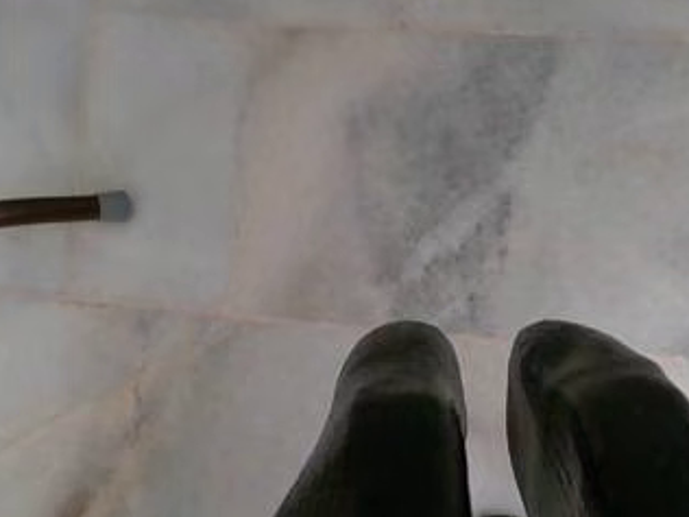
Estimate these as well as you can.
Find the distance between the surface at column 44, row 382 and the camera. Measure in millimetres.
726 millimetres
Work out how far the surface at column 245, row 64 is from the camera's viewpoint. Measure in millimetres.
763 millimetres
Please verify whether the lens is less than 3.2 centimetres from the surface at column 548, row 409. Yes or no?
No
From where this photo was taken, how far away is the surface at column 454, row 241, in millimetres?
685 millimetres
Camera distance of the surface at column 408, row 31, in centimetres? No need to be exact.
74 centimetres
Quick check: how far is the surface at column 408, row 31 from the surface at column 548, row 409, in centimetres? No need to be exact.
69 centimetres
